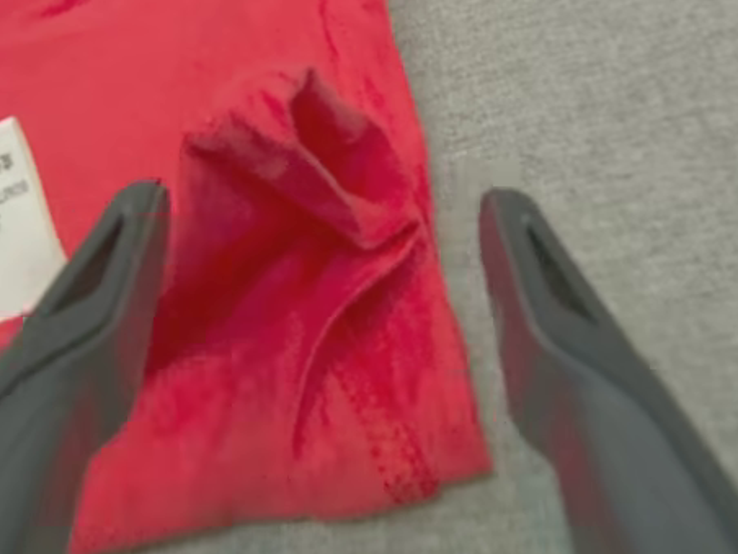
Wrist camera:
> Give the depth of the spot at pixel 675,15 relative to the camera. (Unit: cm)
Its depth is about 16.1 cm.
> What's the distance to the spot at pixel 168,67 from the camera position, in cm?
Maybe 20.9 cm.
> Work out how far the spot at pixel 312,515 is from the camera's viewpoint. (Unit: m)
Close to 0.127 m.
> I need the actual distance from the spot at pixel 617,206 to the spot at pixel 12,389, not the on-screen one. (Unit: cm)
It's about 10.3 cm.
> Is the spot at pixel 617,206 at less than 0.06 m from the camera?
no
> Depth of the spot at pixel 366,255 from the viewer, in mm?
I'd say 145 mm.
